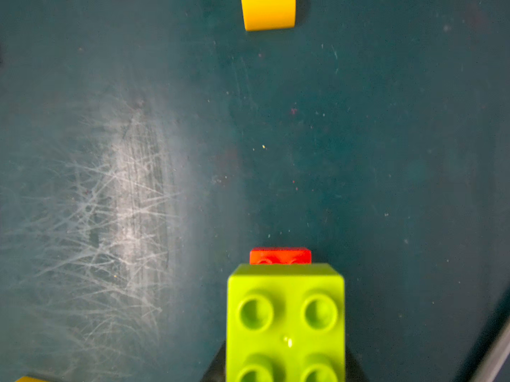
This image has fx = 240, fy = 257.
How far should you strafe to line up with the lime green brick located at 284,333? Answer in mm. I'd say 2 mm right.
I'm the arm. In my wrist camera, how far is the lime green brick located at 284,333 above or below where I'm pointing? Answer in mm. 31 mm up in the wrist view.
